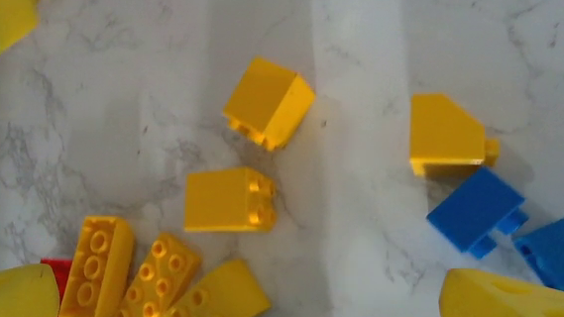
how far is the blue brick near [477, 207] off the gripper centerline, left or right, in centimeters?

Right: 9.0 centimeters.

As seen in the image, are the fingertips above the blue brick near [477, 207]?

No.

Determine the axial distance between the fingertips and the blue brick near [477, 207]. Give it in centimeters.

5.9 centimeters.

